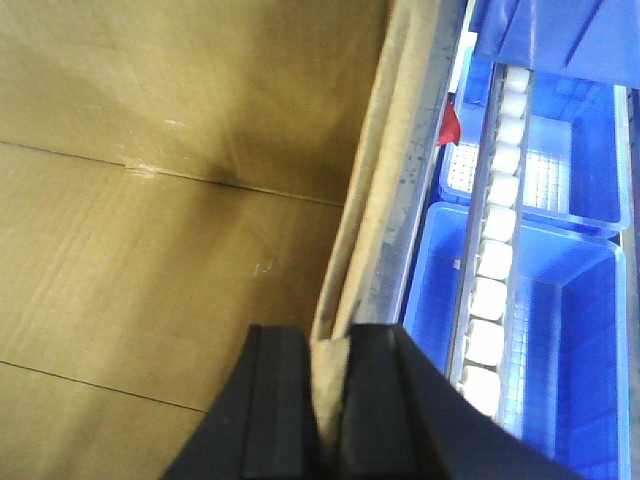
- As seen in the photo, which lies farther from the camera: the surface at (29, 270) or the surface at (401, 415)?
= surface at (29, 270)
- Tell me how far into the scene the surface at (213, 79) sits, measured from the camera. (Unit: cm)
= 25.9
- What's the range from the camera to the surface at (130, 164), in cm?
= 36.0
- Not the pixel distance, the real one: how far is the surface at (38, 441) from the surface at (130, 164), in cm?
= 18.6
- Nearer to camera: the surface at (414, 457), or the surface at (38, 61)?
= surface at (414, 457)
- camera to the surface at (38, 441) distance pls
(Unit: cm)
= 27.9
